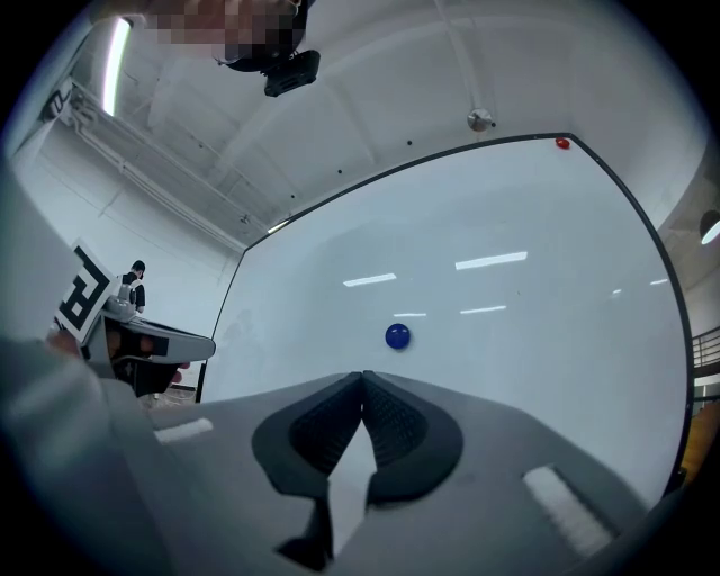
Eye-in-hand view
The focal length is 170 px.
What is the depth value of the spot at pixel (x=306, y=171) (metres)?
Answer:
2.171 metres
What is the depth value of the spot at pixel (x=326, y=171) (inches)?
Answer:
85.0 inches
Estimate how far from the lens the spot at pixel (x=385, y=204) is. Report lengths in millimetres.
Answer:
302 millimetres
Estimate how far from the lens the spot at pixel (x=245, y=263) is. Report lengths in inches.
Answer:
25.0 inches
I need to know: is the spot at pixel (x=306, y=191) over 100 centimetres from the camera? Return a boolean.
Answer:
True
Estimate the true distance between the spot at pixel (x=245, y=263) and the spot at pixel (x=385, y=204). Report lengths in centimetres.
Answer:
62.9 centimetres
